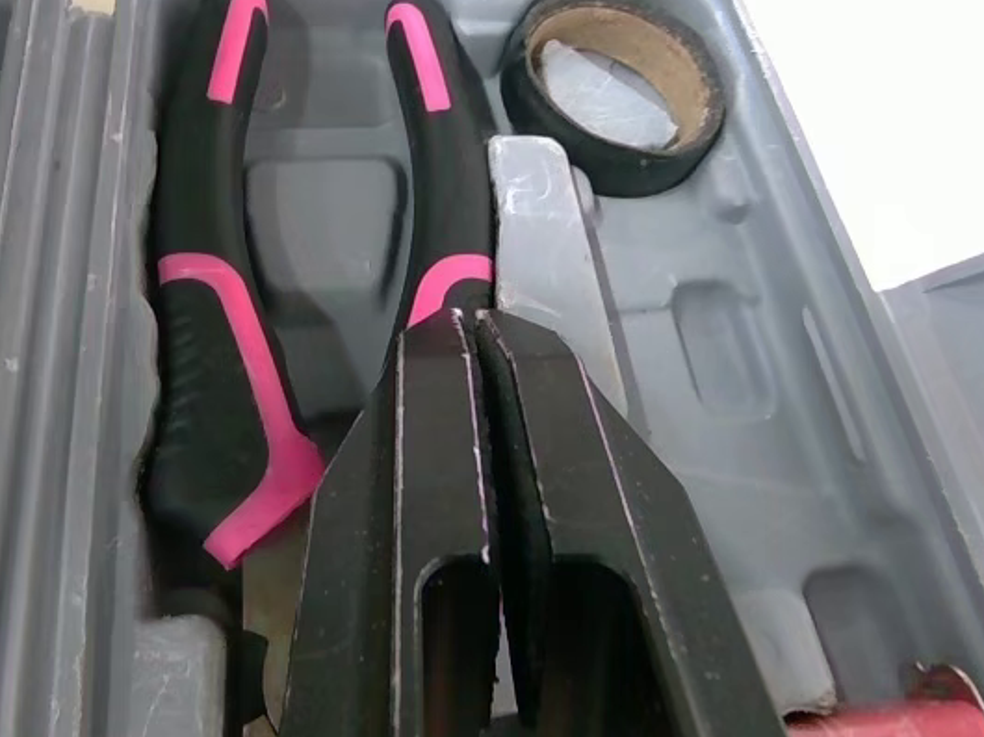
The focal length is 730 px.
Q1. Is the black tape roll located at (615, 95) too wide for the robot's fingers, which open to 2.8cm? Format: JSON
A1. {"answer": true}

Q2. In terms of the image's left and right, which way does the pink-and-black pliers located at (212, 349) go to reach the black tape roll located at (615, 95)? Format: JSON
A2. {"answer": "right"}

Q3. The pink-and-black pliers located at (212, 349) is the goal: which vertical direction on screen gets the black tape roll located at (615, 95) there? Format: JSON
A3. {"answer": "down"}

